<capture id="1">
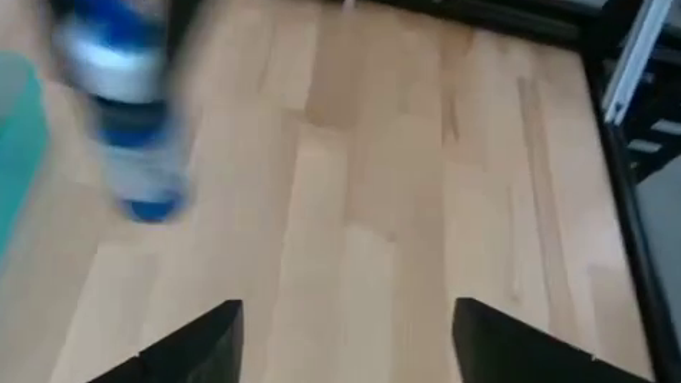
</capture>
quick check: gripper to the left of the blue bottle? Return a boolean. false
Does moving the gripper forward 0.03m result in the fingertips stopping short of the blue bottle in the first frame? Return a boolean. true
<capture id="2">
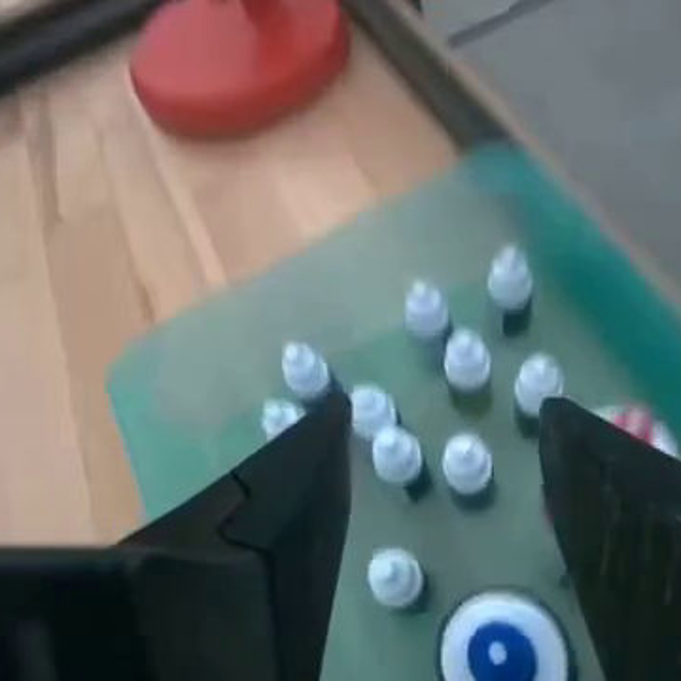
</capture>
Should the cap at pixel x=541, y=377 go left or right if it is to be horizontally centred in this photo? left
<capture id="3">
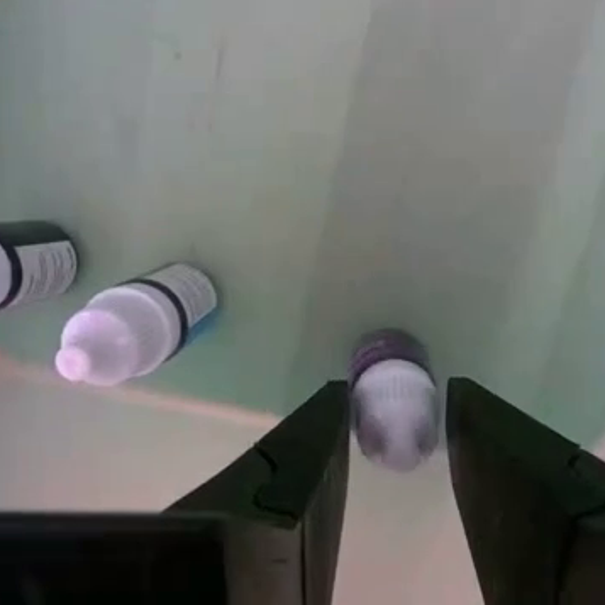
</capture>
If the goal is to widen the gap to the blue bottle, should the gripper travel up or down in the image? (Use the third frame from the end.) down
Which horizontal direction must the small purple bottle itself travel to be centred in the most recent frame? left
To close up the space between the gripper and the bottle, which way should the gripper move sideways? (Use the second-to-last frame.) right
